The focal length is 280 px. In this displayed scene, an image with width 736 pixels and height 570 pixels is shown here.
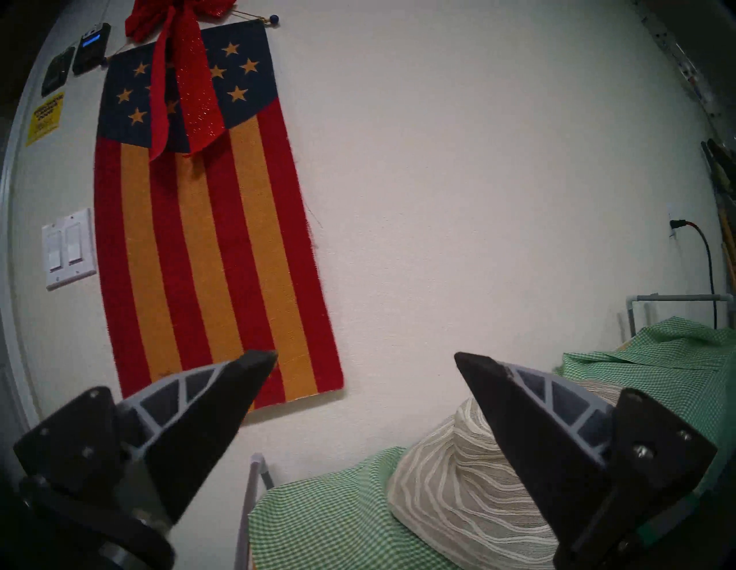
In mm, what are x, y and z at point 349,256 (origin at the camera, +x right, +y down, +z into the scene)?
(-27, -47, 483)

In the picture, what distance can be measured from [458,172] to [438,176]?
0.153ft

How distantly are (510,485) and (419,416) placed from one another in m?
0.243

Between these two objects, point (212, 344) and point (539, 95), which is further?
point (539, 95)

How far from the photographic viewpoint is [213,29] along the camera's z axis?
0.439 metres

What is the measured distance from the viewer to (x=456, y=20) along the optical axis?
1.872ft

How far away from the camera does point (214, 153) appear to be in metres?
0.431

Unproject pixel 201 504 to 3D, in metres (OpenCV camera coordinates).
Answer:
(-0.278, 0.375, 0.396)

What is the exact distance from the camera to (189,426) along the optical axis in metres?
0.065

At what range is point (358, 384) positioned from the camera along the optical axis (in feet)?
1.544

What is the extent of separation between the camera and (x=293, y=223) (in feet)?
1.492

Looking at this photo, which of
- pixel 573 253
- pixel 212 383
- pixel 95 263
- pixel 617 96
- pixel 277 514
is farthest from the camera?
pixel 617 96

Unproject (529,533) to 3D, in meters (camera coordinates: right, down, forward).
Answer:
(0.157, 0.240, 0.212)

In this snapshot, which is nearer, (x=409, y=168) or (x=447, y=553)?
(x=447, y=553)

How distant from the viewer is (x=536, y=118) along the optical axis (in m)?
0.596

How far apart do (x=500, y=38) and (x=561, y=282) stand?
0.633 m

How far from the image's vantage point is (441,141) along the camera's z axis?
1.755 ft

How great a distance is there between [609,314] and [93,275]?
107.0cm

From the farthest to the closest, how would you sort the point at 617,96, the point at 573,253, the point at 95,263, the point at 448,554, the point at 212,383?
the point at 617,96
the point at 573,253
the point at 95,263
the point at 448,554
the point at 212,383

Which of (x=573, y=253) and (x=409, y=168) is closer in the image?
(x=409, y=168)

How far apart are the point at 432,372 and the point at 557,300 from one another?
1.071 ft

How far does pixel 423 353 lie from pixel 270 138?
0.462m

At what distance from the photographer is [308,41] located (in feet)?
1.600
